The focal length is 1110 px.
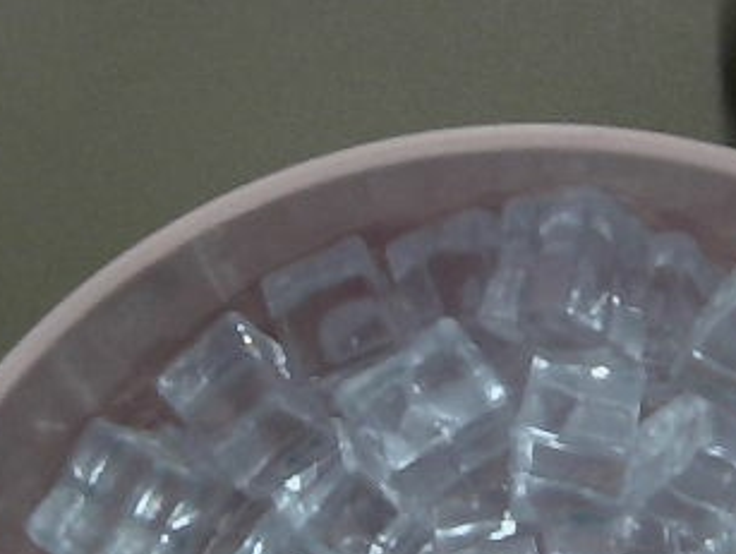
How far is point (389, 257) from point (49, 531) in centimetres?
7.4

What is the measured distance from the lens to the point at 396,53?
9.84 inches

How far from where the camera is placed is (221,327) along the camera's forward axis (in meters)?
0.19

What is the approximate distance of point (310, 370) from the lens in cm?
19.3

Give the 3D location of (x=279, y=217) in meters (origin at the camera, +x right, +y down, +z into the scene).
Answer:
(-0.013, -0.009, 0.162)

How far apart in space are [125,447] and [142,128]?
8.9 centimetres

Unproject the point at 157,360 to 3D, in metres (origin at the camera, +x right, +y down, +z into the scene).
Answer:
(-0.035, 0.014, 0.189)

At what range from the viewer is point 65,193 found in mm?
258

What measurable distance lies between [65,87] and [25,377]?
115 millimetres

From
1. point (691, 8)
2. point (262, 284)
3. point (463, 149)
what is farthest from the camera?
point (691, 8)

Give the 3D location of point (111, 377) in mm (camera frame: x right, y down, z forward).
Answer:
(-42, 16, 183)

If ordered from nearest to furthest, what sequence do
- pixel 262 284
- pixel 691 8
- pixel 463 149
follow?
pixel 463 149 → pixel 262 284 → pixel 691 8

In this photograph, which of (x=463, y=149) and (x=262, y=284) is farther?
(x=262, y=284)

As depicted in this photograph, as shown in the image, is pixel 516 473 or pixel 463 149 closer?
pixel 463 149

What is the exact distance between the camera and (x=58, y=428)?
182 millimetres

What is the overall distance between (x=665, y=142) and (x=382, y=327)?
0.06 m

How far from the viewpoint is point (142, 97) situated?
255 mm

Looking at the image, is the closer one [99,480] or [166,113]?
[99,480]

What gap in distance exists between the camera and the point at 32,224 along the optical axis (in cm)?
25.9

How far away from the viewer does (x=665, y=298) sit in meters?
0.18

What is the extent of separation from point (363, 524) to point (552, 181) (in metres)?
0.07

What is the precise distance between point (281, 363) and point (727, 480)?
3.10 inches

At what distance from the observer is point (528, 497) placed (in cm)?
19.5
